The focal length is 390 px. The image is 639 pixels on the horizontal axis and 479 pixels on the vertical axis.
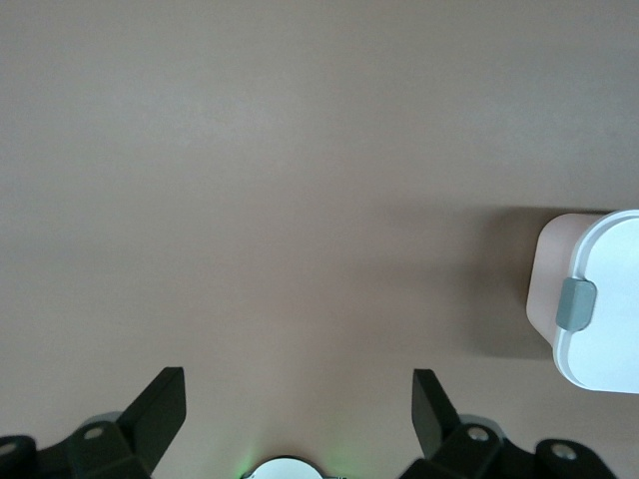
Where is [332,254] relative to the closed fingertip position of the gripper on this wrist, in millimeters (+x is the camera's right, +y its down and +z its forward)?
(27, -44, 458)

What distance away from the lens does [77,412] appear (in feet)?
2.287

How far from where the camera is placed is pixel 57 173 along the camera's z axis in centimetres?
60.2

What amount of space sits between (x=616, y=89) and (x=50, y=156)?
2.807ft

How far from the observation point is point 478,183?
592 millimetres

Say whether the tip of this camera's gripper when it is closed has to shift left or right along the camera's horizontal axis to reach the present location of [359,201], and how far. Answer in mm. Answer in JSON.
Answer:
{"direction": "right", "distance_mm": 68}

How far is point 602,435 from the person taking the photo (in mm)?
685

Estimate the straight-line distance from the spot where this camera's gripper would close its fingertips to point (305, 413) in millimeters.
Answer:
577

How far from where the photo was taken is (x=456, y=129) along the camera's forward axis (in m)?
0.575

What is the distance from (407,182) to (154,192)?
39.5 cm

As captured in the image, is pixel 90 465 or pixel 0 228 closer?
pixel 90 465

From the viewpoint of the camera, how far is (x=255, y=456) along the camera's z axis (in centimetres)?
71.0

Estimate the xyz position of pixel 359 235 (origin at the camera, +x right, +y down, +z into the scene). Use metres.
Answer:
(0.059, -0.014, 0.614)

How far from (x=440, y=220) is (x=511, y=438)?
16.79 inches

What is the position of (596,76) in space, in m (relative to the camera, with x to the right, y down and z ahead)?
(0.396, -0.242, 0.555)

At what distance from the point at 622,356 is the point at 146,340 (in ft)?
2.316

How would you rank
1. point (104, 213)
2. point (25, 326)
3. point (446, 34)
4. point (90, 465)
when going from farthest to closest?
1. point (25, 326)
2. point (104, 213)
3. point (446, 34)
4. point (90, 465)

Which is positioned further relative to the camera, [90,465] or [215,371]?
[215,371]

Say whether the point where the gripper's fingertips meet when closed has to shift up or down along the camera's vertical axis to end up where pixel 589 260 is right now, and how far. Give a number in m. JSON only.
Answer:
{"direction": "up", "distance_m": 0.042}

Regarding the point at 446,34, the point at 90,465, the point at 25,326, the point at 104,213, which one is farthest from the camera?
the point at 25,326

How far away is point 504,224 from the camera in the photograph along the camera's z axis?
0.605 metres

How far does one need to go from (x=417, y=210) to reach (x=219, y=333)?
0.387 metres

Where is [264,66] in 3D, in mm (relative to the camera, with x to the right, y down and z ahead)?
(-85, -258, 561)

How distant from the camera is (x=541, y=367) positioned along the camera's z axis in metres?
0.658

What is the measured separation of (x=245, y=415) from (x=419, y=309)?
36.3 centimetres

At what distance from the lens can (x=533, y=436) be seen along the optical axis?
2.259 feet
